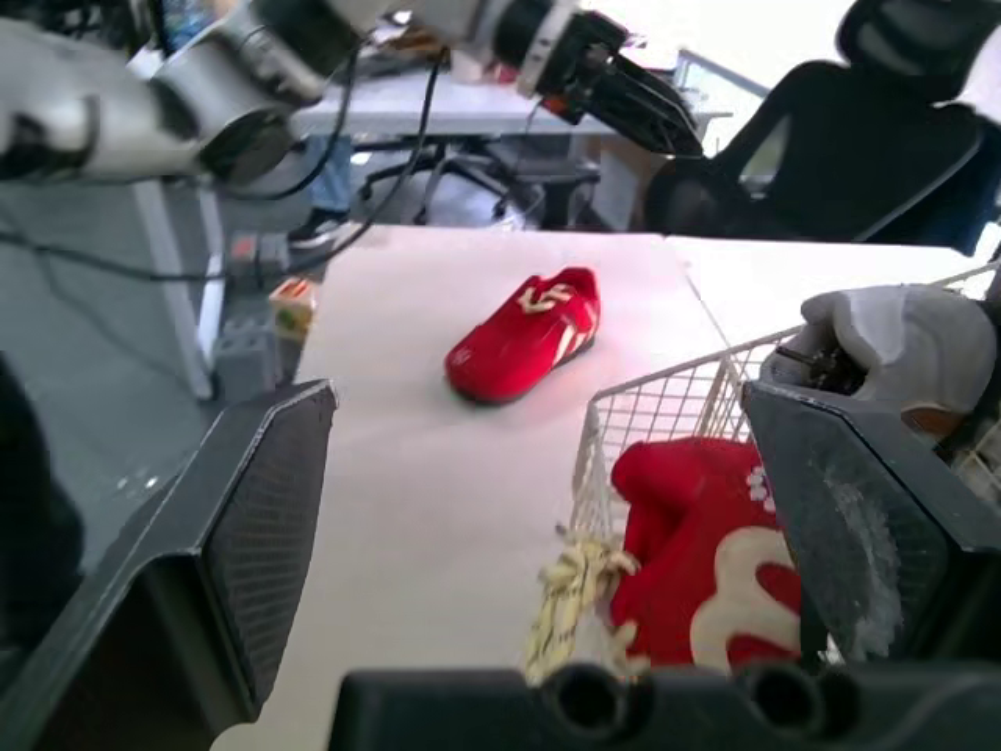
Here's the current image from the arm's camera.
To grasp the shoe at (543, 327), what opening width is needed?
Looks like 6.6 cm.
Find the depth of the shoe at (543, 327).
Close to 48.1 cm.
